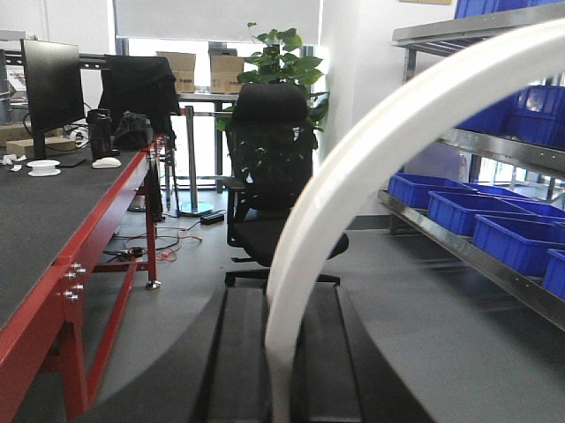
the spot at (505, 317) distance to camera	2.15 m
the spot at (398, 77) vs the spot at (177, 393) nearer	the spot at (177, 393)
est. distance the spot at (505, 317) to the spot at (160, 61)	2.15 m
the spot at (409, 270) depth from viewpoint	2.60 m
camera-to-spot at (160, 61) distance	2.32 m
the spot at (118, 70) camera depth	2.29 m
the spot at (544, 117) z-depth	2.18 m
